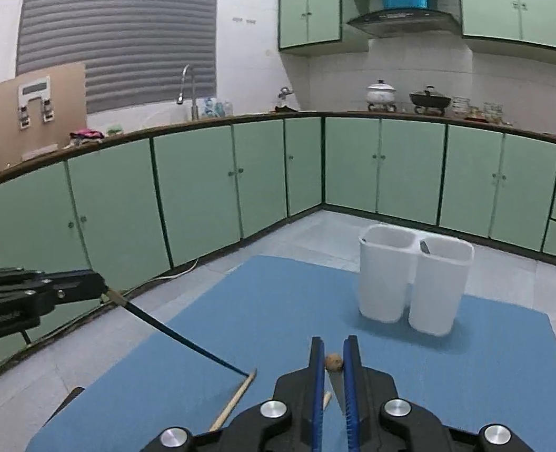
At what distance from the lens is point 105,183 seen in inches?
51.68

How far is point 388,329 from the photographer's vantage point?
1.366 ft

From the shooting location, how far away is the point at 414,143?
1946 millimetres

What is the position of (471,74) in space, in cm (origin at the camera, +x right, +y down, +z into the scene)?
(139.3, -121.8, 194.6)

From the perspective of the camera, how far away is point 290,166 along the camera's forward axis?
2222 millimetres

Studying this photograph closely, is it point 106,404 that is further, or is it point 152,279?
point 152,279

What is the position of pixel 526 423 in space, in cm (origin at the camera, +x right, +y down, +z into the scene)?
(26.3, 21.1, 22.2)

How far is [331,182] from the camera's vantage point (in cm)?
250.4

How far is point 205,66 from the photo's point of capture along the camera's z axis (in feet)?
7.005

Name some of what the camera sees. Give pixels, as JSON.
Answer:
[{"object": "black chopstick", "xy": [186, 341]}]

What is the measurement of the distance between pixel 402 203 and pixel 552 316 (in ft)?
4.231

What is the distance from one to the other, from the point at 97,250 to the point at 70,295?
4.420 feet

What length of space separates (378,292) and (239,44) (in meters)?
2.472

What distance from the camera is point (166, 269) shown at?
1642mm

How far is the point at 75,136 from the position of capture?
1.247 metres

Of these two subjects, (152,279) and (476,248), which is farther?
(476,248)

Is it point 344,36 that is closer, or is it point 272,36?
point 344,36

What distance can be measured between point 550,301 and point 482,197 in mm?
809
